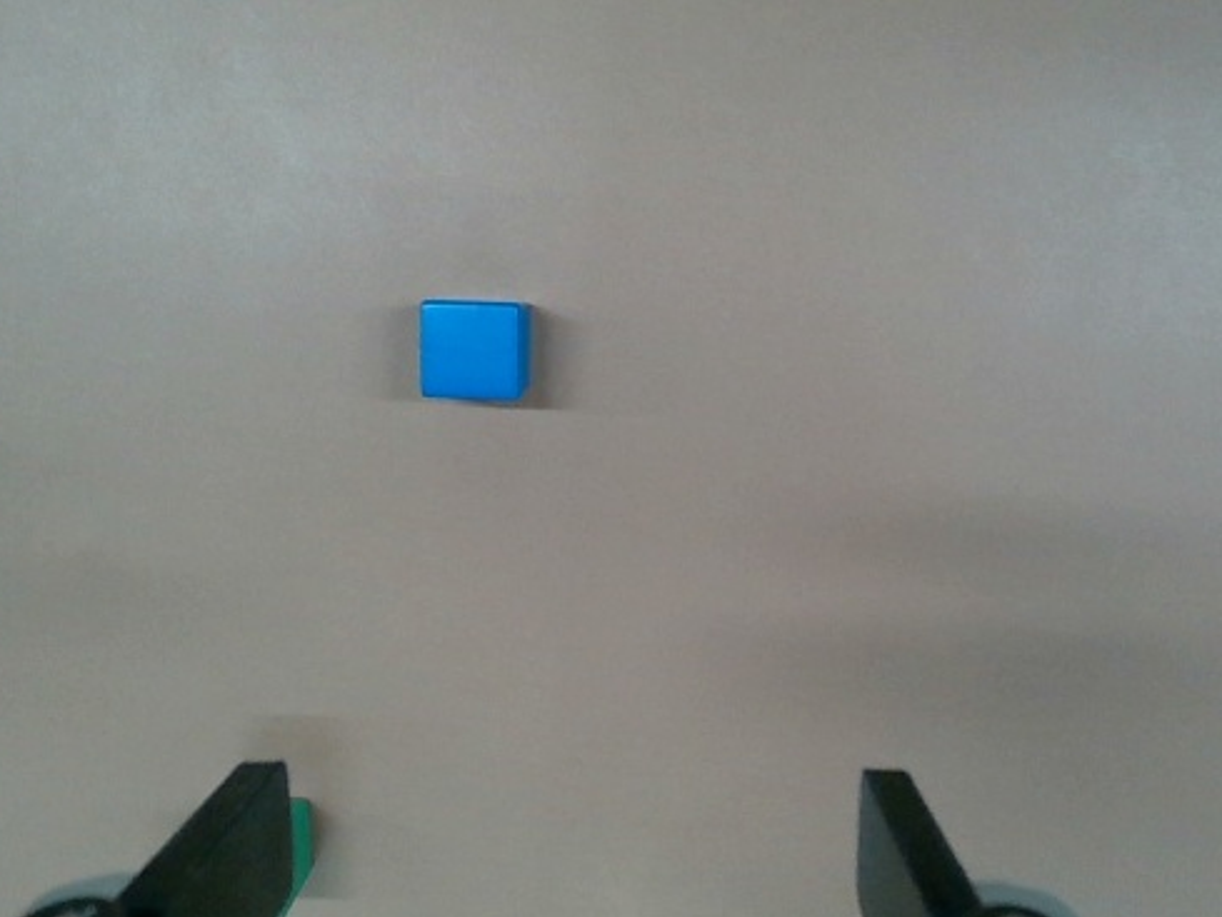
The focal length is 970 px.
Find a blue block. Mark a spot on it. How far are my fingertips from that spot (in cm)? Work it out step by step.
Where the fingertips would meet: pixel (584, 793), depth ≈ 16.4 cm
Blue block: pixel (473, 338), depth ≈ 47.5 cm
Ahead = object depth - fingertip depth = 47.5 - 16.4 = 31.1 cm
Right of the fingertips ≈ -7.5 cm
Down from the fingertips ≈ -11.0 cm
Total distance = √(ahead² + right² + down²) = √(31.1² + (-7.5)² + (-11.0)²) = 33.8 cm
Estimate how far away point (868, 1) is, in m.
0.51
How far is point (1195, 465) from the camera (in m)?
0.55
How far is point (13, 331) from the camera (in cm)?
53.0
